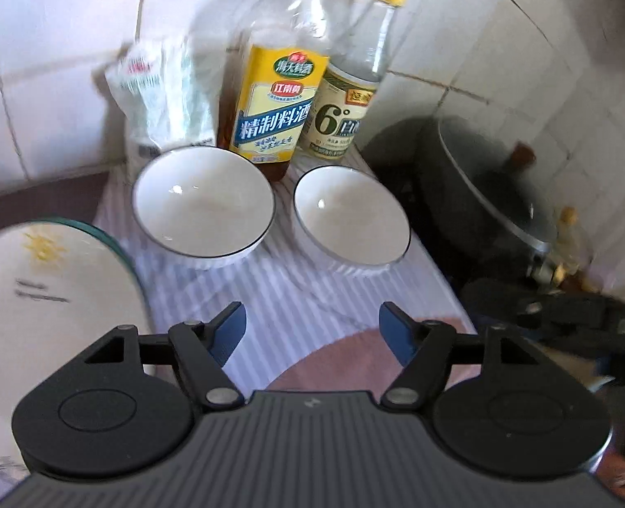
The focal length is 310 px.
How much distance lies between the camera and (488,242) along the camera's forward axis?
12.84 inches

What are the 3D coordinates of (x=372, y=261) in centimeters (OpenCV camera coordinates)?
(5.6, 0.7, 28.5)

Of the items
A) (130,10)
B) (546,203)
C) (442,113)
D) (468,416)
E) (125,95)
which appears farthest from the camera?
(442,113)

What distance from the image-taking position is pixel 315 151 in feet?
1.131

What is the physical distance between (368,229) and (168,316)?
21.2 centimetres

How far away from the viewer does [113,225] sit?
0.818 ft

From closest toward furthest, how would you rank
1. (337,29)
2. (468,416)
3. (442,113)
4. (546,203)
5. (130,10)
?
(468,416) < (130,10) < (337,29) < (546,203) < (442,113)

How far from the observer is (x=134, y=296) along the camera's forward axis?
0.608ft

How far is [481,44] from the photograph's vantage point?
13.55 inches

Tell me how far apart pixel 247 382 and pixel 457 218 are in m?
0.292

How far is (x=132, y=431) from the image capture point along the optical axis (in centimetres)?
4.6

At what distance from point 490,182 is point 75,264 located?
44.0 centimetres

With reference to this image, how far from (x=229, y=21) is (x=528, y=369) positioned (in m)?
0.319

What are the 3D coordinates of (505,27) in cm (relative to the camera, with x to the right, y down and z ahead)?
(31.7, -36.1, 31.8)

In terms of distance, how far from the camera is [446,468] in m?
0.040

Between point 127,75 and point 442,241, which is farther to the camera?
point 442,241

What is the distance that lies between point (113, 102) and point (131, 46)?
6.5 centimetres

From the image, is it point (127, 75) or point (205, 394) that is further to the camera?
point (127, 75)

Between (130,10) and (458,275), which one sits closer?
(130,10)

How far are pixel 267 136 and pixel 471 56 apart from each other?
0.368 m

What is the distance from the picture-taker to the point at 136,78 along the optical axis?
202 millimetres

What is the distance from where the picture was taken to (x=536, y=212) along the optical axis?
33.0 cm

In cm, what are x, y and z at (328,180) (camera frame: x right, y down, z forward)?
(1.7, -7.4, 30.5)
